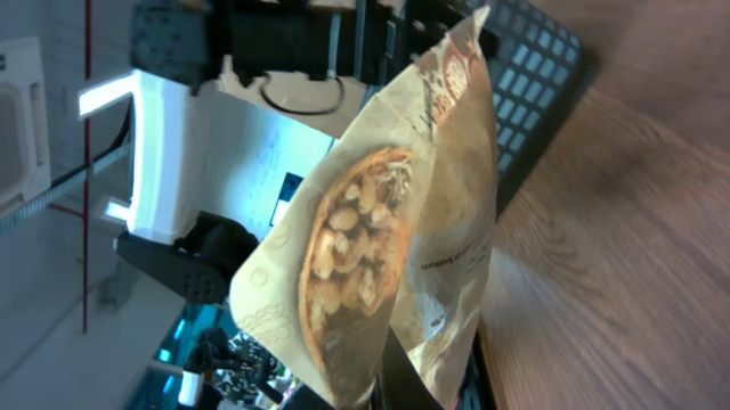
Prompt: Depth estimate for the spot at 18,382, please. Give it in inches. Roughly is fine.
Response: about 143 inches

Prompt: Depth of the spot at 47,59 from the viewer (inches)? Roughly is fine.
Response: about 119 inches

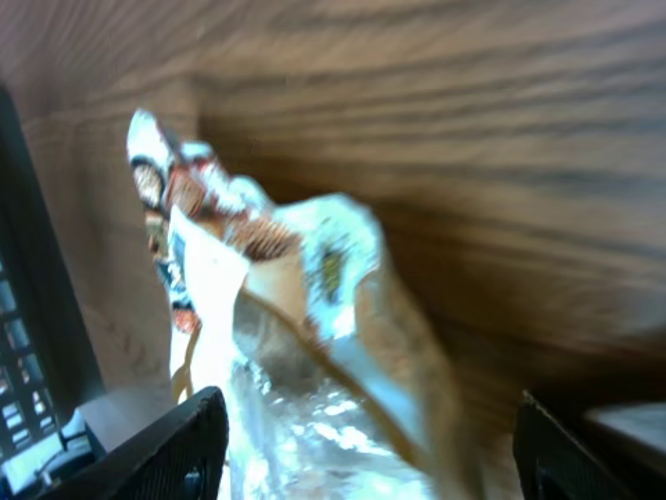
Prompt: Depth estimate for the spot at 511,261, please. Give it in inches. Roughly is fine.
Response: about 4 inches

Prompt: Depth of the spot at 310,260 from the viewer (inches)? Roughly is fine.
Response: about 4 inches

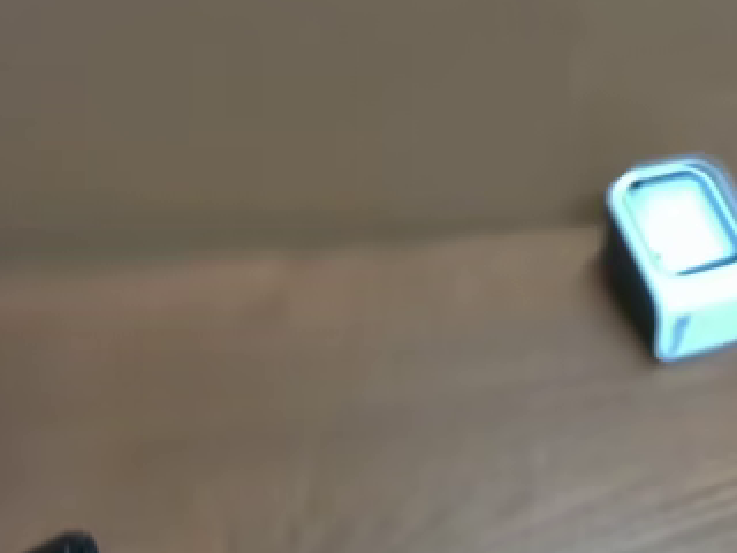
Prompt: Depth estimate for the spot at 542,464, please. Give it in inches. Roughly is fine.
Response: about 18 inches

Prompt: Depth of the spot at 206,517 from the viewer (inches)? Roughly is fine.
Response: about 18 inches

